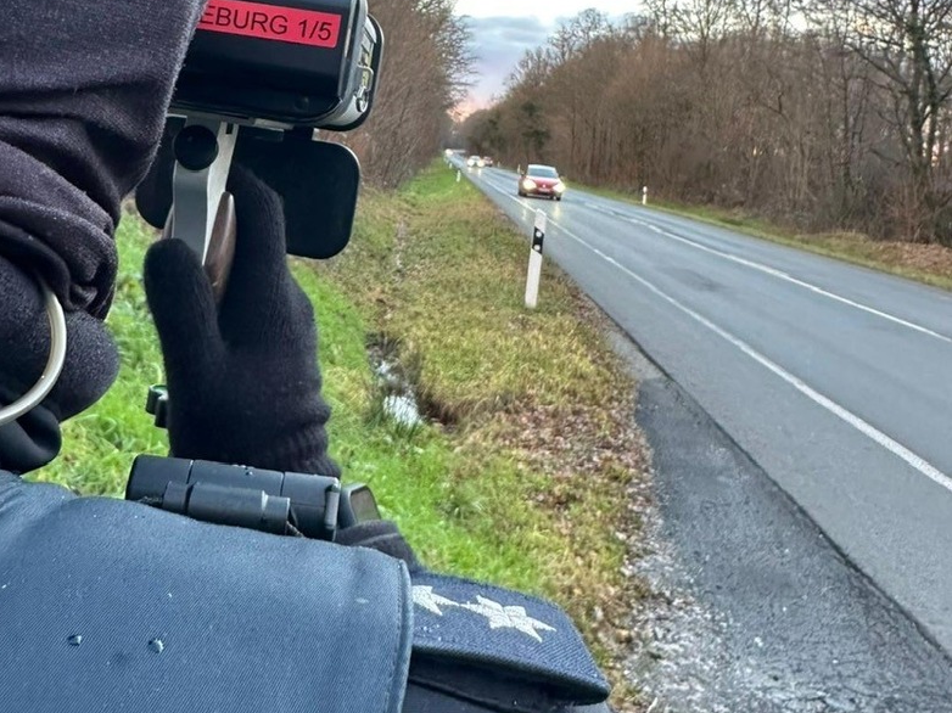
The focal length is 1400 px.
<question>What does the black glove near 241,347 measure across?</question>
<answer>Around 9.1 cm across.</answer>
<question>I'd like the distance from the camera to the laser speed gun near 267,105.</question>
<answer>81.5 cm.</answer>
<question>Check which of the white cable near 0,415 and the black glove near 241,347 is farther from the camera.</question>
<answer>It would be the black glove.</answer>
